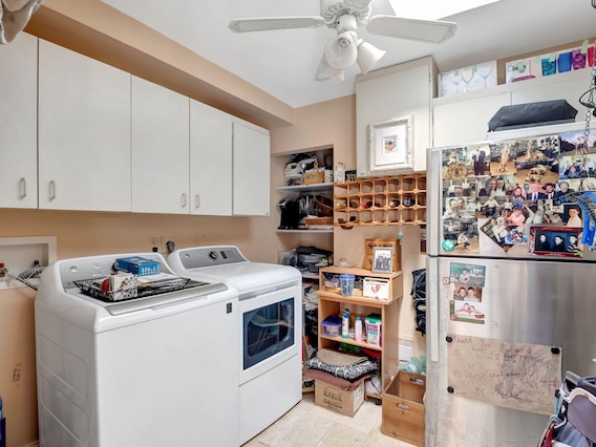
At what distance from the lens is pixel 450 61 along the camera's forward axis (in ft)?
7.27

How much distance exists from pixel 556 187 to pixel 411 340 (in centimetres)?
168

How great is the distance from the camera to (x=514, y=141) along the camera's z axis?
1330mm

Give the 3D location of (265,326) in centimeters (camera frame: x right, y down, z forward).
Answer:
(-22, 71, 205)

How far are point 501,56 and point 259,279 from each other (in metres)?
2.32

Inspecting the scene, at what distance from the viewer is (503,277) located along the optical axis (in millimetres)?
1352

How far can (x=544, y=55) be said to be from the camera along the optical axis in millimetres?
1970

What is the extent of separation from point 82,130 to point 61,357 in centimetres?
112

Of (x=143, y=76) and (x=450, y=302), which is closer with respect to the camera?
(x=450, y=302)

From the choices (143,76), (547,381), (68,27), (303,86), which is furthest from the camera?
(303,86)

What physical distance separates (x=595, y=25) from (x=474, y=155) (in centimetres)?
134

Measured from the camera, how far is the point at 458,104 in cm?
214

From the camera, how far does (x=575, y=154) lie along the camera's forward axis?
47.8 inches

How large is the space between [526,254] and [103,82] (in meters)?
2.28

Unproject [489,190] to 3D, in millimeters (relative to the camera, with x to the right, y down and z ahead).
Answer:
(884, -152, 1366)

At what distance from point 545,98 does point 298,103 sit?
1.94 m

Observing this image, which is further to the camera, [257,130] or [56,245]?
[257,130]

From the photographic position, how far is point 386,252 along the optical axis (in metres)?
2.44

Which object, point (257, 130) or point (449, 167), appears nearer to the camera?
point (449, 167)

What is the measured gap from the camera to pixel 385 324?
2330mm

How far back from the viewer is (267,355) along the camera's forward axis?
6.65 ft

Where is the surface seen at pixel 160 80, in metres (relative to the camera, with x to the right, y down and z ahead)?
(-1.00, -1.04, 2.18)

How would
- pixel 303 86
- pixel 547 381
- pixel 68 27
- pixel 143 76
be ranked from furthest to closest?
pixel 303 86, pixel 143 76, pixel 68 27, pixel 547 381
